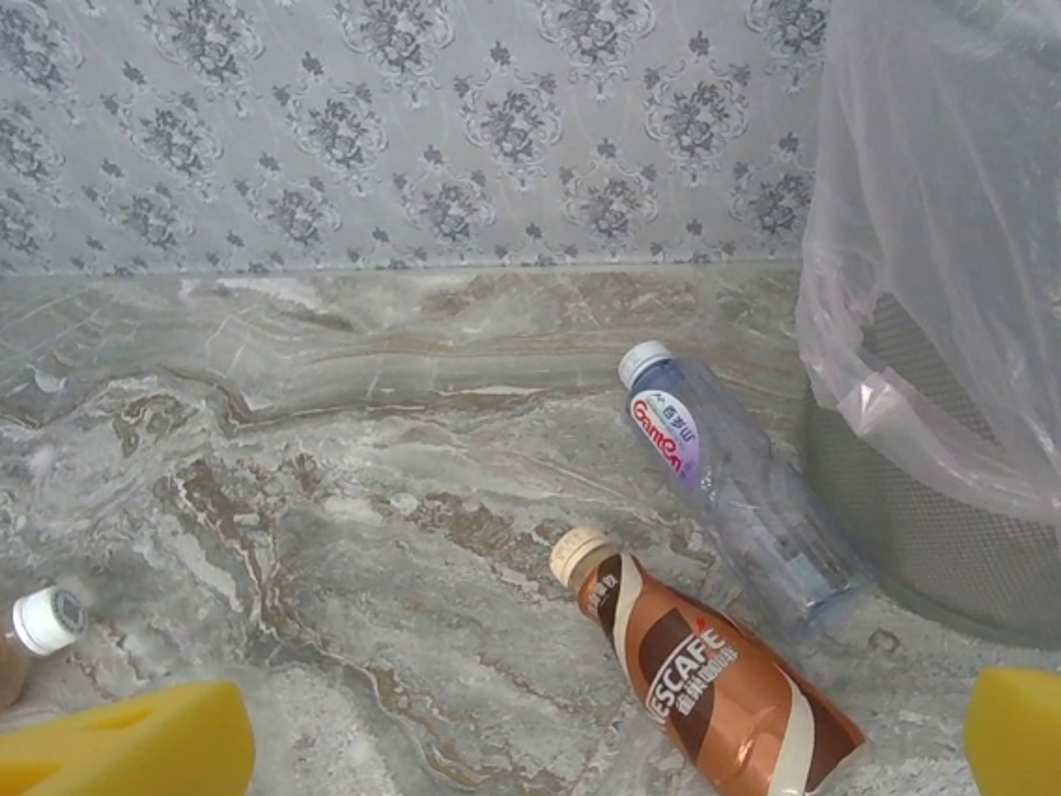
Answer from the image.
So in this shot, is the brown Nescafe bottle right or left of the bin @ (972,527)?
left
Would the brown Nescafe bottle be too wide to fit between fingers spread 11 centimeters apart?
no
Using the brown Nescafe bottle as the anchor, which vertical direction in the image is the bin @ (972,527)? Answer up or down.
up
